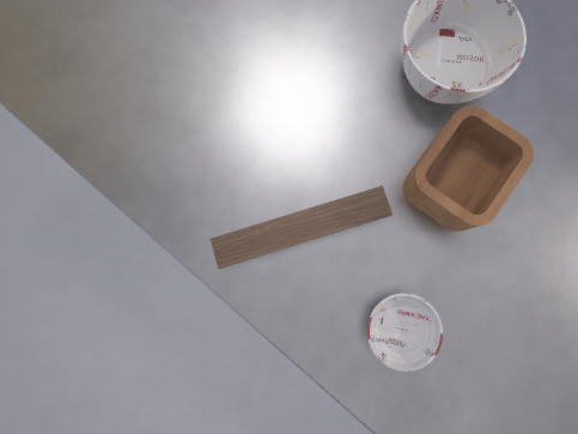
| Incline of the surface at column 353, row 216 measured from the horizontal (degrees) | 0 |
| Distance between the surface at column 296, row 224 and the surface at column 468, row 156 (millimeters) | 163 |
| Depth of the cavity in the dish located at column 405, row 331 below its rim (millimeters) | 12 |
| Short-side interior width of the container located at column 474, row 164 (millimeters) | 54 |
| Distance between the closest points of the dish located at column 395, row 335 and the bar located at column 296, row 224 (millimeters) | 64 |
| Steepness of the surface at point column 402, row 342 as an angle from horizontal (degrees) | 0 |
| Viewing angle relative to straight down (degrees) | 10 |
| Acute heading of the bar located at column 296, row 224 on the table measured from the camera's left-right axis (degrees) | 17 |
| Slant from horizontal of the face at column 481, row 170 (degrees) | 0 |
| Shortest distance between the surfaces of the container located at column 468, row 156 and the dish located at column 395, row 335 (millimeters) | 65 |
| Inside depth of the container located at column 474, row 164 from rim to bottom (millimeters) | 30 |
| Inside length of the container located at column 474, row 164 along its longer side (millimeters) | 68 |
